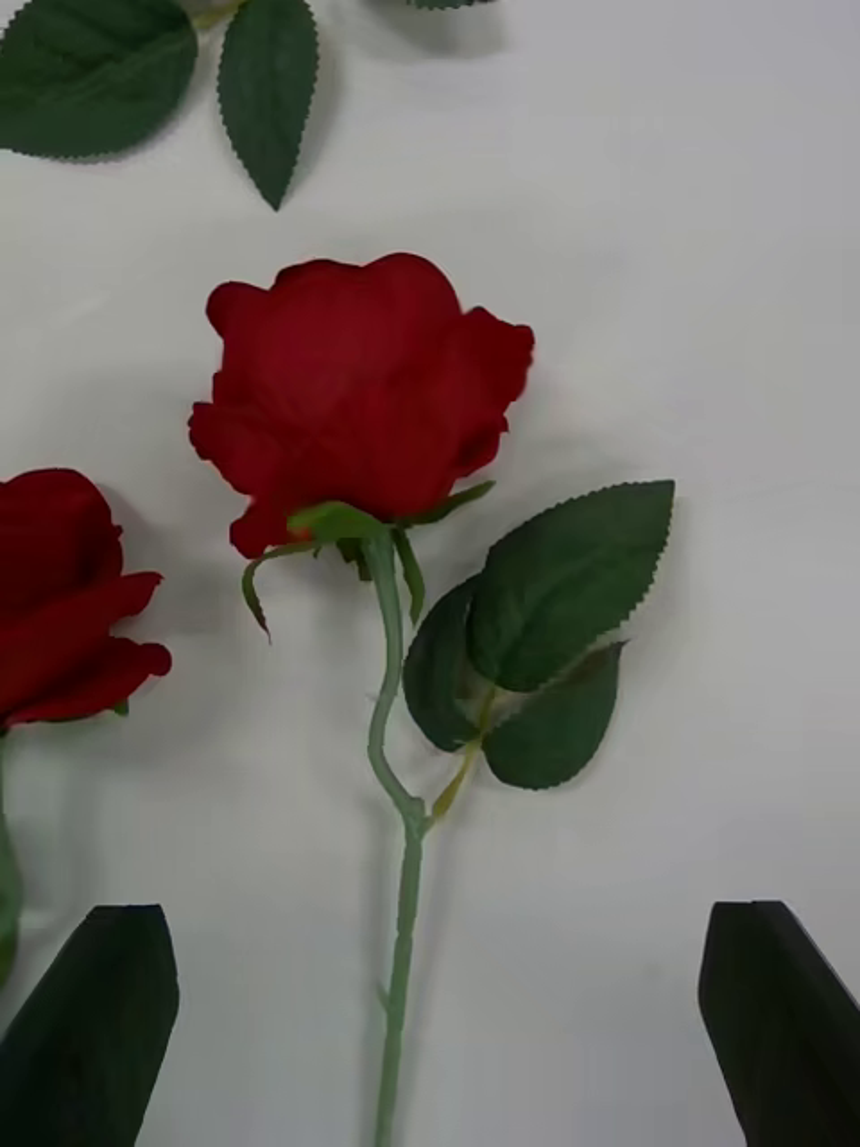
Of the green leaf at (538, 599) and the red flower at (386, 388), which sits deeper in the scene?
the green leaf
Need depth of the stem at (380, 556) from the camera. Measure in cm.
18.2 centimetres
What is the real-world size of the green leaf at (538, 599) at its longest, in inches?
2.8 inches
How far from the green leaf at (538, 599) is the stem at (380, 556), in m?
0.043 metres
